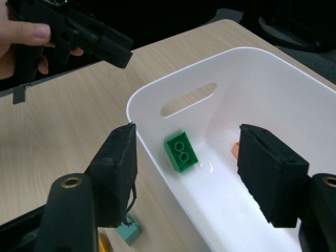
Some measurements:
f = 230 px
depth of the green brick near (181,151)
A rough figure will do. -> About 31 centimeters
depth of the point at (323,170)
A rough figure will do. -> About 26 centimeters
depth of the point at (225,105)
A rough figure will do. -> About 32 centimeters
